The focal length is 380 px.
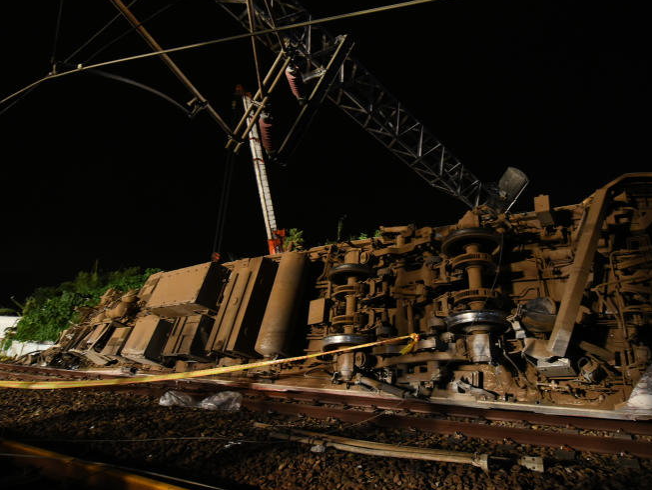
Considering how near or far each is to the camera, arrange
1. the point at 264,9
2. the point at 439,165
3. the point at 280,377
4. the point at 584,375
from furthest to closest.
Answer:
the point at 439,165
the point at 264,9
the point at 280,377
the point at 584,375

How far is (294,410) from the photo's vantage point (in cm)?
541

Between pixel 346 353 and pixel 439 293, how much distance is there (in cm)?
191

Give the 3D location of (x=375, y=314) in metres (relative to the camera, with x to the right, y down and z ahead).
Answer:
(0.96, 1.25, 6.89)

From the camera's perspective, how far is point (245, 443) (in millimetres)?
3896

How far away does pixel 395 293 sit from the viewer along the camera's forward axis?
678 centimetres

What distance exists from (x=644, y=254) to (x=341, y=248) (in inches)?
210

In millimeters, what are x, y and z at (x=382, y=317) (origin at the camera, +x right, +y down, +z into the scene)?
(1080, 1301, 6829)

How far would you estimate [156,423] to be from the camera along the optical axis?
4865 millimetres

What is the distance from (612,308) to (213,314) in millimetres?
8265

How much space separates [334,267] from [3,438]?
4678mm

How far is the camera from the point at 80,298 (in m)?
25.2

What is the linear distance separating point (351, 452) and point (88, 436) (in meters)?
2.94

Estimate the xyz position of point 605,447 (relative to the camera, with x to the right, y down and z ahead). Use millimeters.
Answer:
(2557, 1843, 3233)

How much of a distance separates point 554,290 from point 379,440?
133 inches

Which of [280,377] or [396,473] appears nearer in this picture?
[396,473]

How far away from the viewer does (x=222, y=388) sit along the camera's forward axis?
24.6ft

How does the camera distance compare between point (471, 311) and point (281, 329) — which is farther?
point (281, 329)

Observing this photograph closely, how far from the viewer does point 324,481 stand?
290 centimetres

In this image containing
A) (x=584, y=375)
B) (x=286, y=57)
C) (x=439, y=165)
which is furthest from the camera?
(x=439, y=165)

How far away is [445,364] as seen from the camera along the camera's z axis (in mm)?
5706

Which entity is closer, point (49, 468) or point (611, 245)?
point (49, 468)

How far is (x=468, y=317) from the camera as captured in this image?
4.84 meters
